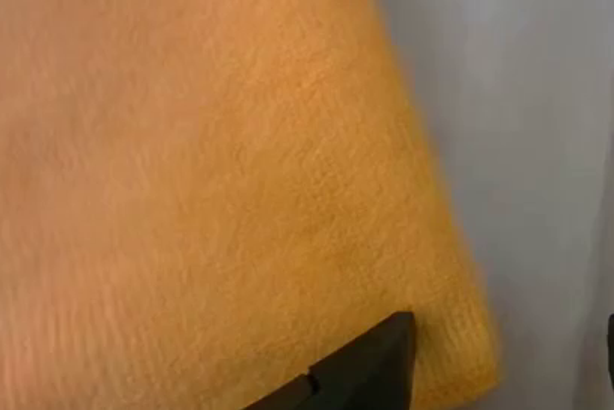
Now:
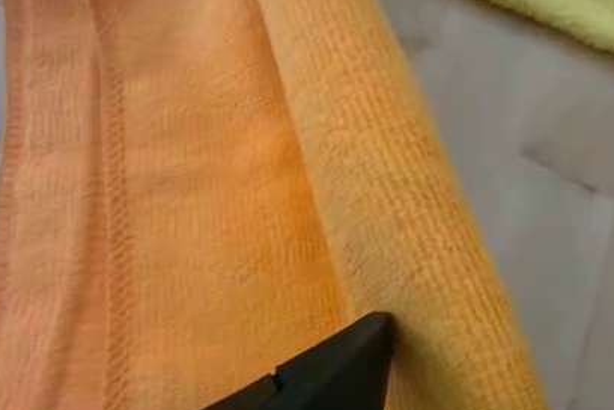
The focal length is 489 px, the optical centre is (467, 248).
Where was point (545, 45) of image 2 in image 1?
out of view
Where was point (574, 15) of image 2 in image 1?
out of view
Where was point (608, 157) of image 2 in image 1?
out of view
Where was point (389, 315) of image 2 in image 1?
on the gripper
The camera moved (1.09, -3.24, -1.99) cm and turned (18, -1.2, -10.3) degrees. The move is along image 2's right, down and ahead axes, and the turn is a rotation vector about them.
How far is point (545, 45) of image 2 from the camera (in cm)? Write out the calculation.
Same point in image 1: out of view, so can't triangulate
Depth: about 21.0 cm
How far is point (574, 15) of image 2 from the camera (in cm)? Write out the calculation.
Same point in image 1: out of view, so can't triangulate
Depth: about 21.1 cm
